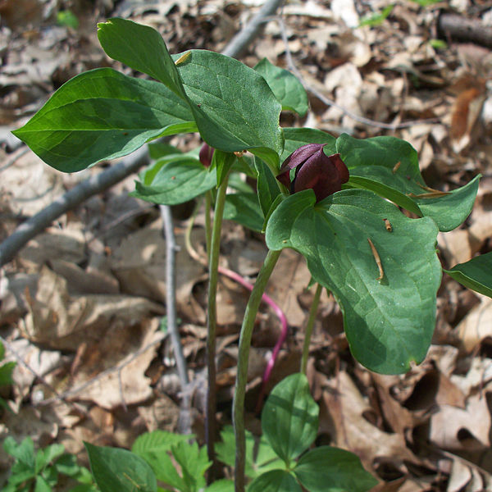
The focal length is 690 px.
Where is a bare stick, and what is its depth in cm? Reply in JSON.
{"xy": [173, 318], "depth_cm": 56.1}
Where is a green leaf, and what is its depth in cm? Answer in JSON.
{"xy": [356, 271], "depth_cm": 31.6}
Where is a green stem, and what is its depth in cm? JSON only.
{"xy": [212, 322], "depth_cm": 43.5}
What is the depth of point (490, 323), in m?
0.545
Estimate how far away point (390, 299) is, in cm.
30.7
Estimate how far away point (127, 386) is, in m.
0.549
